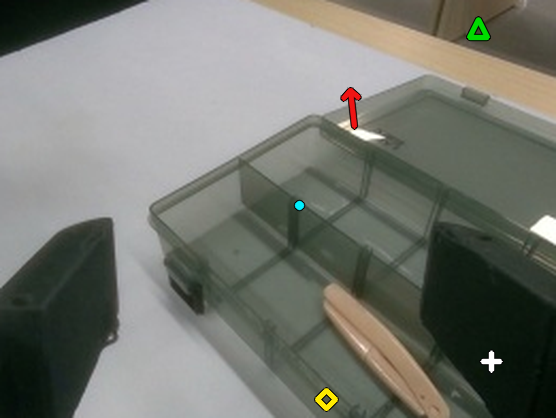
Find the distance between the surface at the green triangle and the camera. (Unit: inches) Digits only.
73.3
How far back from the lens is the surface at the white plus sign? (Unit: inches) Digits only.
3.2
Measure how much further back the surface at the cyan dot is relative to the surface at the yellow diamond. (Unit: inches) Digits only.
2.8
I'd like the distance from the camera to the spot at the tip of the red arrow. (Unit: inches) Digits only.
16.0
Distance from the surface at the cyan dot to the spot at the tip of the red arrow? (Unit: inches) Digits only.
7.5
